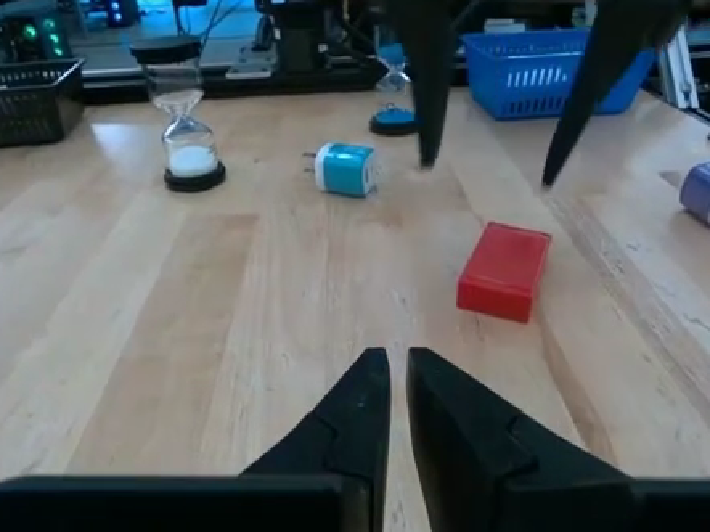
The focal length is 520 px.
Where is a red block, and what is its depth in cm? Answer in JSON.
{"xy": [498, 282], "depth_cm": 24.0}
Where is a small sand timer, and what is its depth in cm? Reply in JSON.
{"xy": [167, 57], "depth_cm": 33.4}
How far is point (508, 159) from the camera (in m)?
0.399
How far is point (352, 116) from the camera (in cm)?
50.2
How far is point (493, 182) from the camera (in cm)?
36.5
